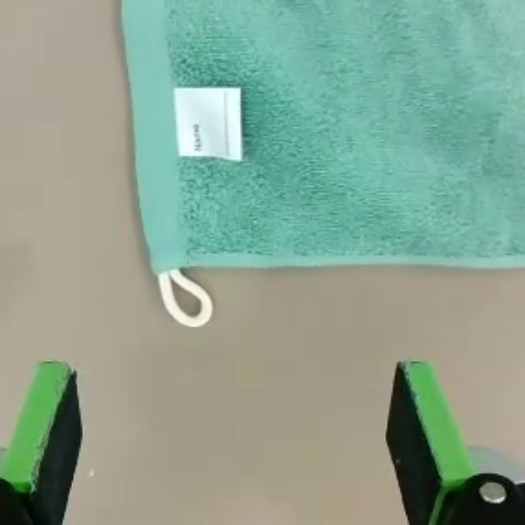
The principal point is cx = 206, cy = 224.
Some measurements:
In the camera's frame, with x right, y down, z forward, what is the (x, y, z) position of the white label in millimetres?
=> (0, -49, 287)
